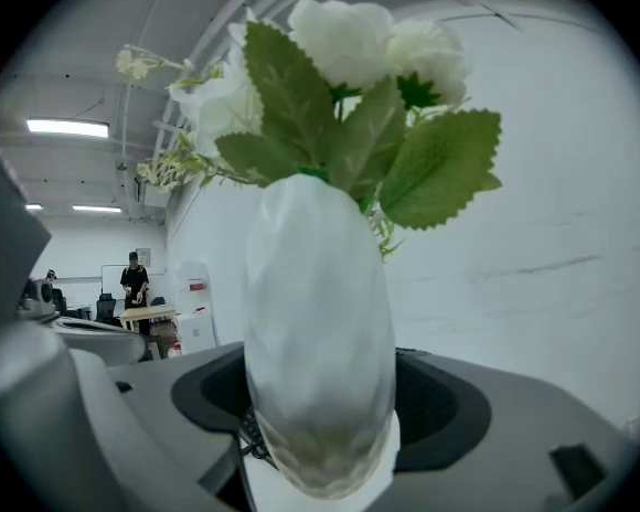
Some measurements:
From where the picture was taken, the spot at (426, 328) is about 0.466 metres away.
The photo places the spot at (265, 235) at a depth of 0.061 metres.
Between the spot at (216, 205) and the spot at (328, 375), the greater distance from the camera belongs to the spot at (216, 205).
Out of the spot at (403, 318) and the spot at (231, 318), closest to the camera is the spot at (403, 318).
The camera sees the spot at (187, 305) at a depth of 1.482 metres.
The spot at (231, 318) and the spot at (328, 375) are 1.539 metres apart.
